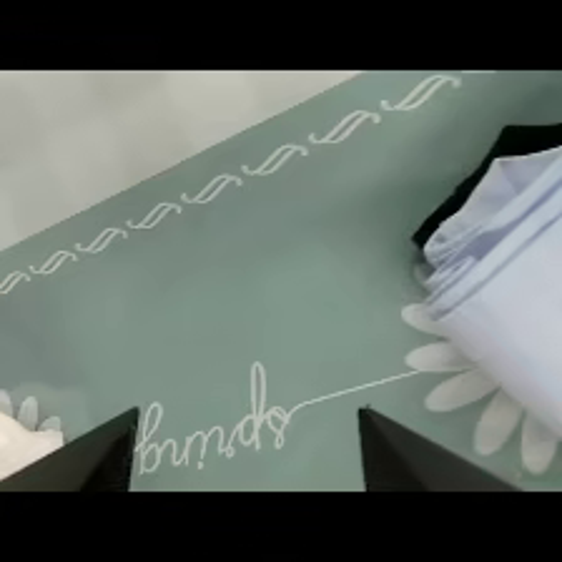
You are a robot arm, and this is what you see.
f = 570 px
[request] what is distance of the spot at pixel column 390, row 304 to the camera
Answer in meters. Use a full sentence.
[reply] In camera coordinates, the spot at pixel column 390, row 304 has a depth of 0.266 m.
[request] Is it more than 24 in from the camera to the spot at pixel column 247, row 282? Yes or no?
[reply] No
